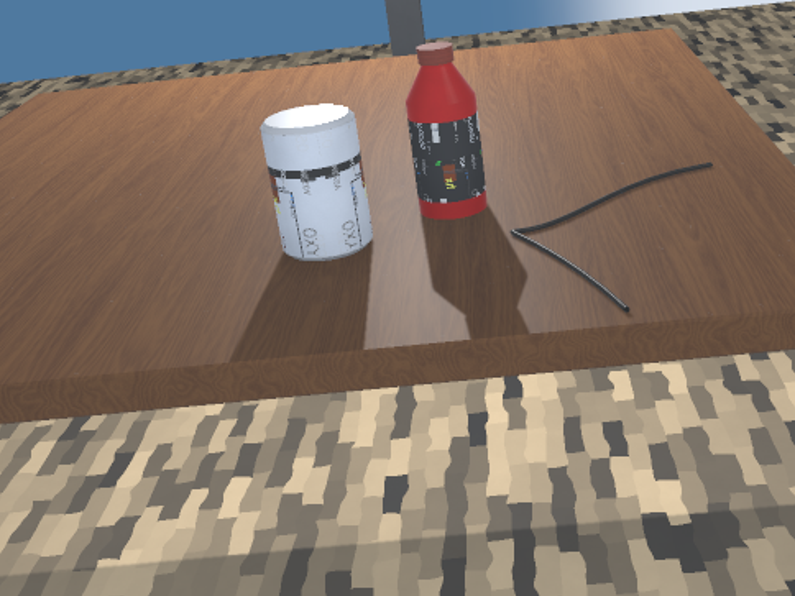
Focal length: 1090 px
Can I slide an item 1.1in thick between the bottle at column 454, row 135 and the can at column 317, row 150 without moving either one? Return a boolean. true
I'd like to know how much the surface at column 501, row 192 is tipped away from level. roughly 0 degrees
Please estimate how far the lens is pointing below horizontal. roughly 24 degrees
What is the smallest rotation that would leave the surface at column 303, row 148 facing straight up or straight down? roughly 90 degrees
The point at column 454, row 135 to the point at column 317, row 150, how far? roughly 4.9in
